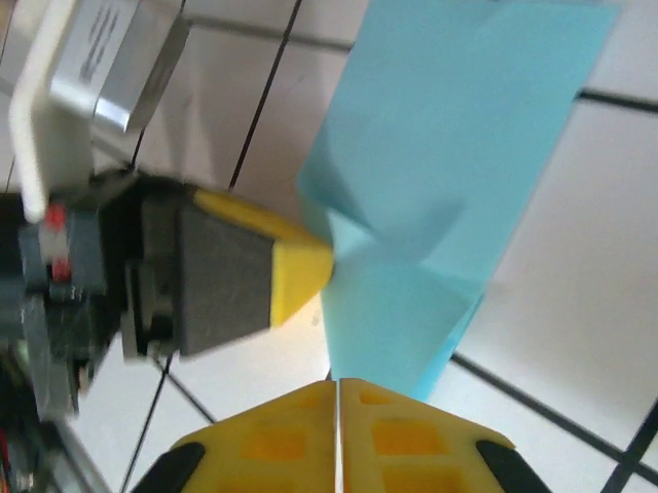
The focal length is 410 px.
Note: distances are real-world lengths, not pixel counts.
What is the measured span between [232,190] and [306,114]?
0.058 metres

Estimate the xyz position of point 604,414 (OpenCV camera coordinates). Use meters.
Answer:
(0.085, 0.050, 0.124)

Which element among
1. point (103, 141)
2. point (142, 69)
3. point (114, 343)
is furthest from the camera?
point (103, 141)

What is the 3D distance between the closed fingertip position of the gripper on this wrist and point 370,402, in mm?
16

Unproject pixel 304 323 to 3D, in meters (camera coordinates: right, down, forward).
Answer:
(-0.011, 0.033, 0.188)

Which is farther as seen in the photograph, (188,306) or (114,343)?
(114,343)

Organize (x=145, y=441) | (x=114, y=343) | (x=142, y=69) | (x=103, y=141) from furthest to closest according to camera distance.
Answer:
1. (x=103, y=141)
2. (x=114, y=343)
3. (x=145, y=441)
4. (x=142, y=69)

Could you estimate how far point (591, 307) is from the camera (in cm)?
12.8

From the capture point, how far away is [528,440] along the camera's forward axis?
0.134 m

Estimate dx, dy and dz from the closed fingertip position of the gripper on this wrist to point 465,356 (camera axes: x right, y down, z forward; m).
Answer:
(0.048, 0.004, 0.055)

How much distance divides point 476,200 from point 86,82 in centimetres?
13.2

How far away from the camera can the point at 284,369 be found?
0.193 meters

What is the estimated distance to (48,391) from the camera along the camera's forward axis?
4.62 inches

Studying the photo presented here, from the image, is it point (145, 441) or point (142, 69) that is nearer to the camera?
point (142, 69)

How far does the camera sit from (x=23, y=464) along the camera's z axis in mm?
319

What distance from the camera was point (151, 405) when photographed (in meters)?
0.247

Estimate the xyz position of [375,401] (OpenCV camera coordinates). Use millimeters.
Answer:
(9, 29, 79)

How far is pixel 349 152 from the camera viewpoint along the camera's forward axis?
0.595 feet

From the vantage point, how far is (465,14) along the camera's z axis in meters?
0.156

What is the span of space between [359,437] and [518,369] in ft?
0.310

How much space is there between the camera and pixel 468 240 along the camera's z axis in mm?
150

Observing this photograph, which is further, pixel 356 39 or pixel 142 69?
pixel 356 39

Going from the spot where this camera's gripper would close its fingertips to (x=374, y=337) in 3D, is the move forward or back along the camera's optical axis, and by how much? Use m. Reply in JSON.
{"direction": "forward", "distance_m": 0.075}

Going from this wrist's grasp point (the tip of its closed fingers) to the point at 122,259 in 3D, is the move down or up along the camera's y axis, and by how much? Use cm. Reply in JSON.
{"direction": "up", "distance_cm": 3.2}

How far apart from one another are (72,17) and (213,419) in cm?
18.8

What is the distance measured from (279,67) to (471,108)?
0.105 metres

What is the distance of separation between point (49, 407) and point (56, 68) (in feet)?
0.322
